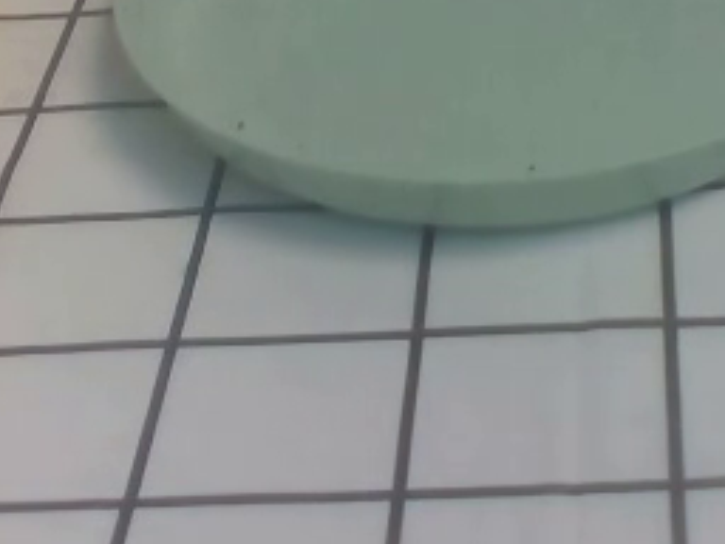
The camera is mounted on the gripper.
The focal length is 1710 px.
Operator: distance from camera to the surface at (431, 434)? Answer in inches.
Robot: It's about 12.5 inches away.
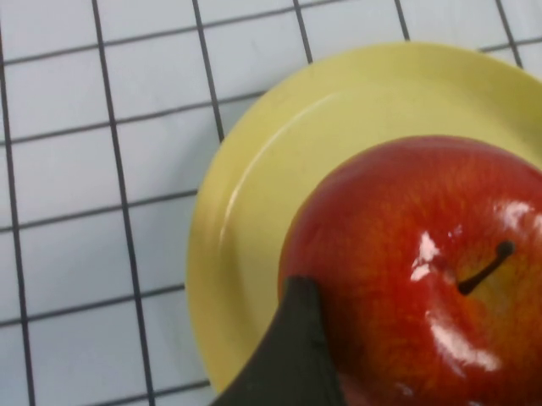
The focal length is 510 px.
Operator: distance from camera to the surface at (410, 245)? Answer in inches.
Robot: It's about 3.7 inches away.
